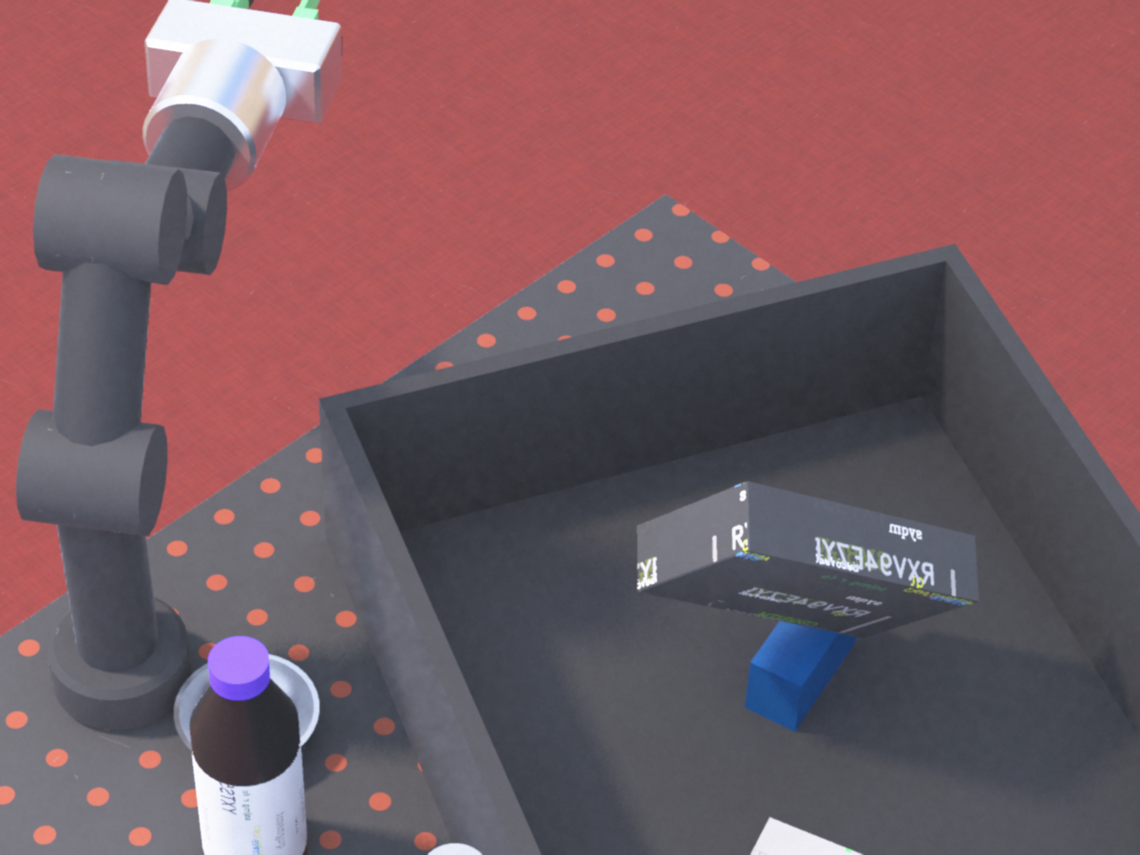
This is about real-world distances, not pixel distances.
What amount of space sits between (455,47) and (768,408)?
184.8cm

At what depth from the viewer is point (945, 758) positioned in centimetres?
151.9

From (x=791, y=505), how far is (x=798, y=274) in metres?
1.784

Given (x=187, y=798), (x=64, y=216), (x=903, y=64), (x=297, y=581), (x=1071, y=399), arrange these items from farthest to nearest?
(x=903, y=64)
(x=1071, y=399)
(x=297, y=581)
(x=187, y=798)
(x=64, y=216)

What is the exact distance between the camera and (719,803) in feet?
4.899

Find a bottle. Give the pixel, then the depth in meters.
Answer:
(247,757), 1.359 meters

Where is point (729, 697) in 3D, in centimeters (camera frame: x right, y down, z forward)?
(9.0, 15.4, 154.4)

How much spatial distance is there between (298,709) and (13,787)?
16.1 centimetres

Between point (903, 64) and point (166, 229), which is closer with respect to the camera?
point (166, 229)

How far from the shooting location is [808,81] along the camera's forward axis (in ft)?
11.183

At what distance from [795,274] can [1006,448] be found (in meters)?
1.568

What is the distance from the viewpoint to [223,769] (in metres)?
1.364

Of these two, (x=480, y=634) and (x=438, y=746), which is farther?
(x=480, y=634)

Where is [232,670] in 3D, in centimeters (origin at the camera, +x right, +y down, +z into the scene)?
(-16.6, 12.0, 133.8)

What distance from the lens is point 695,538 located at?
1413mm

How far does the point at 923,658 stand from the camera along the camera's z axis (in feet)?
5.142

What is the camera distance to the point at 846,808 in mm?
1493

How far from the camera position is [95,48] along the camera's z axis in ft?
11.181
